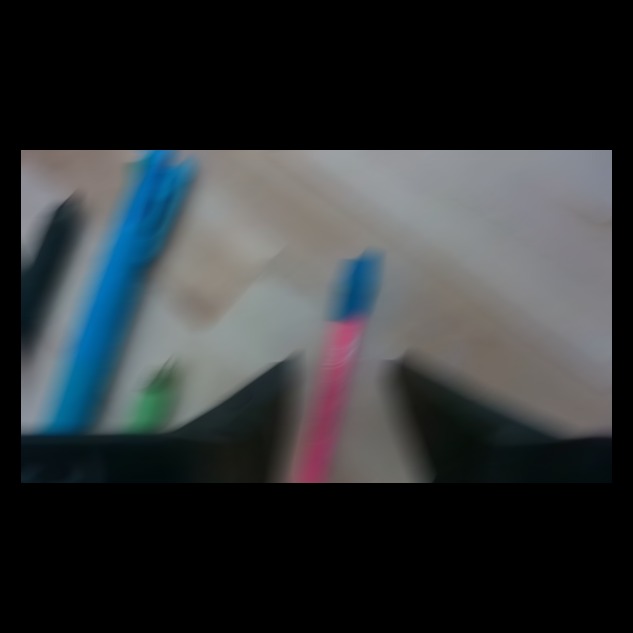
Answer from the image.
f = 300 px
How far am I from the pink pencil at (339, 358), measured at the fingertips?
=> About 0.8 centimetres.
